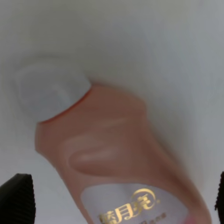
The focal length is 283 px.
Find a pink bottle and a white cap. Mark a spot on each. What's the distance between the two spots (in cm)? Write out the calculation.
Pink bottle: at (119, 154), depth ≈ 12.2 cm
White cap: at (51, 90), depth ≈ 11.8 cm
Gap across the image ≈ 3.9 cm
Depth gap = 12.2 - 11.8 = 0.4 cm
Straight-line distance = √(gap across the image² + depth gap²) = √(3.9² + 0.4²) = 3.9 cm
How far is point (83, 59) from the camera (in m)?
0.129
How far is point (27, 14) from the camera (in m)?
0.124
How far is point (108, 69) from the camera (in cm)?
13.2
